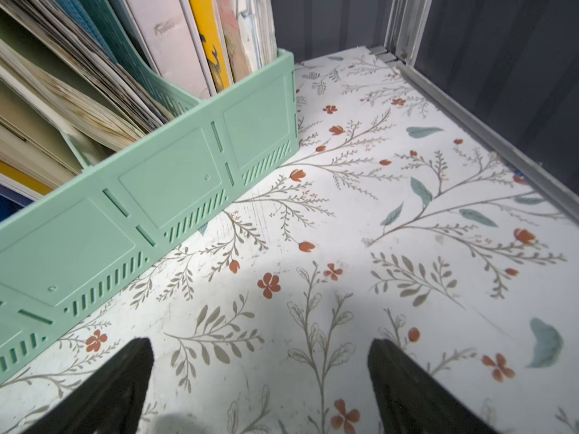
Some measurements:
the mint-green file organizer located at column 18, row 285 sideways distance from gripper: Left by 0.147 m.
forward gap from fingertips along the tool axis to the mint-green file organizer located at column 18, row 285: 0.048 m.
